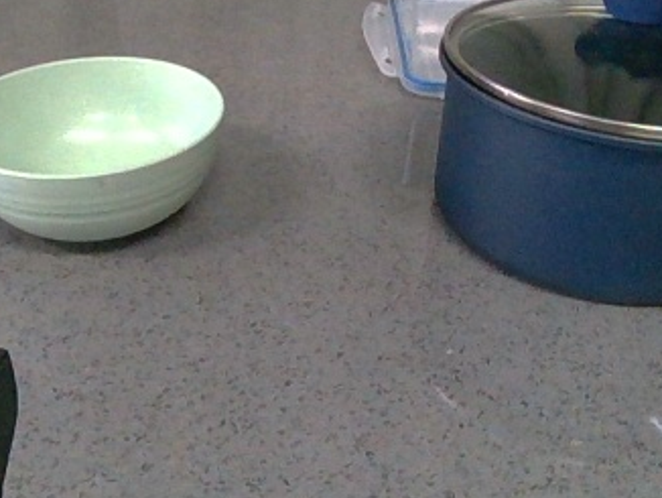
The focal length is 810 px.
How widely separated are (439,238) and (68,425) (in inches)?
7.81

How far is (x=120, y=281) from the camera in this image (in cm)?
36.4

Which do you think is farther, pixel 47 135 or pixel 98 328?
pixel 47 135

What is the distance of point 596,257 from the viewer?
35.3cm

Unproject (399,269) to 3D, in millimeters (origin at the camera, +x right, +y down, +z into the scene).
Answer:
(31, 9, 382)

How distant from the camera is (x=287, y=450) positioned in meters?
0.290

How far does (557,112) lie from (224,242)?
6.50 inches

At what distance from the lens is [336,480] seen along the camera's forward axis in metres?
0.281

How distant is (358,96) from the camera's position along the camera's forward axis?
0.542 meters

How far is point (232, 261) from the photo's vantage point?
38.2cm

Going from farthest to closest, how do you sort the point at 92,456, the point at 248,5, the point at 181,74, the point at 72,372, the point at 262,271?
the point at 248,5
the point at 181,74
the point at 262,271
the point at 72,372
the point at 92,456

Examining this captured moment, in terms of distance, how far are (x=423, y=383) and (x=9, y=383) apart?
0.785ft

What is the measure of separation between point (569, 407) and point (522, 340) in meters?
0.039

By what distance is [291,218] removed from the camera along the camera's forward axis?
41.4 cm

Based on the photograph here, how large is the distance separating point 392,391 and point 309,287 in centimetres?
7.1

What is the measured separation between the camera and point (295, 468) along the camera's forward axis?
284 mm

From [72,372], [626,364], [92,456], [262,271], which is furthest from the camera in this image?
[262,271]

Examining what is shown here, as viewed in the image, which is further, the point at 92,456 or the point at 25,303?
the point at 25,303

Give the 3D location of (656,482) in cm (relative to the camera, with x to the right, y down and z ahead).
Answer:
(11.0, 7.9, 28.8)

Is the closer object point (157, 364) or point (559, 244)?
point (157, 364)

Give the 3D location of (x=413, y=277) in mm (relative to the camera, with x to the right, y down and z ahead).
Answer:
(37, 13, 378)

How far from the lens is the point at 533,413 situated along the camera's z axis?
31.1cm

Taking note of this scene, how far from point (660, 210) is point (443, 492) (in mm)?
145
